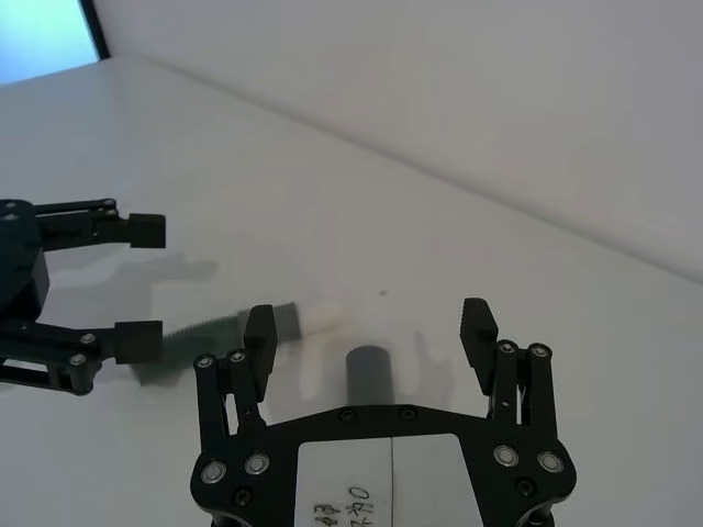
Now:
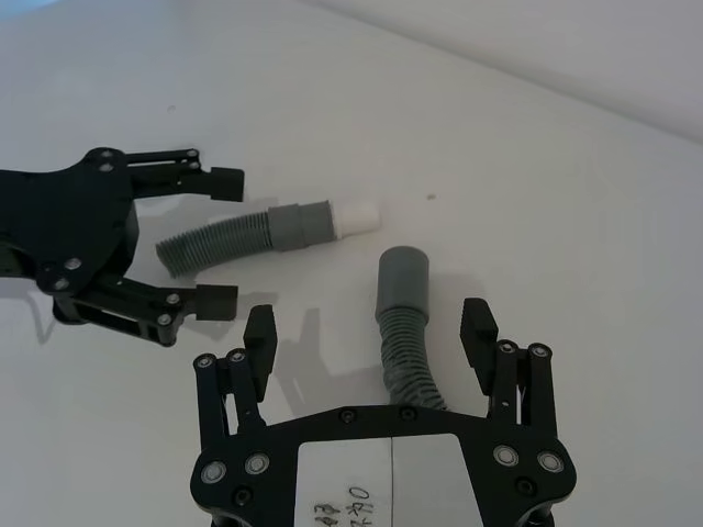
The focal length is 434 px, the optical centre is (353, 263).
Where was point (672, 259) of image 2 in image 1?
[585, 345]
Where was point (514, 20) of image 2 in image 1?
[441, 137]
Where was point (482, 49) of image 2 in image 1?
[414, 157]
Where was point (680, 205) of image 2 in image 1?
[585, 298]
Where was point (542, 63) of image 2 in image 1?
[464, 171]
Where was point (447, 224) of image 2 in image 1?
[400, 319]
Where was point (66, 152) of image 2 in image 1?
hidden
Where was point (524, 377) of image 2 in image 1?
on the gripper
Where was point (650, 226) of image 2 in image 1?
[565, 317]
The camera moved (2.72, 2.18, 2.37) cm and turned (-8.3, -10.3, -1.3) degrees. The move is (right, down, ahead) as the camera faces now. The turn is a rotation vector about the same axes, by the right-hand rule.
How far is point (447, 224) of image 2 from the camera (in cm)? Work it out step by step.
In image 1: (400, 319)
Lens distortion: small
With the camera's turn undone = (400, 319) rotated by (8.3, 10.3, 1.3) degrees = (480, 259)
Shift in y = 259 - 224 = 35 px
Pixels from centre = 259 - 263 = -4 px
Depth = (focal length * move down - pixels from centre * move ahead) / shift = (434 * 2.18 - (-4) * 2.37) / 35 = (946.12 - (-9.48)) / 35 = 955.6 / 35 = 27.3 cm
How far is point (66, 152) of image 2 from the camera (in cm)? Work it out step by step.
In image 1: hidden, so can't triangulate
Depth ≈ 34.2 cm
